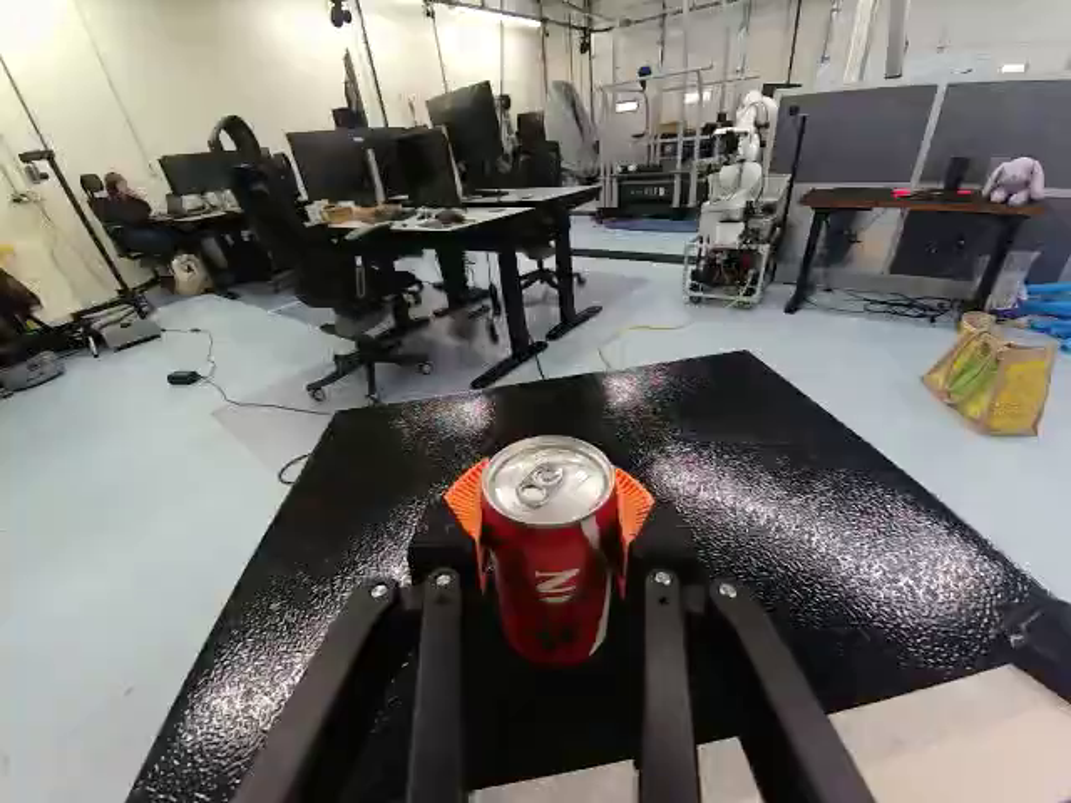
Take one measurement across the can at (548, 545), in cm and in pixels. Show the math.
Actual span ~ 10.5 cm
Opposite edges: (548, 435), (548, 663)
Apparent span = 663 - 435 = 228 px
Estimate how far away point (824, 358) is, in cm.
203.1
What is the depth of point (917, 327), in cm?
225.0
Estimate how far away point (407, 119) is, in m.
5.453
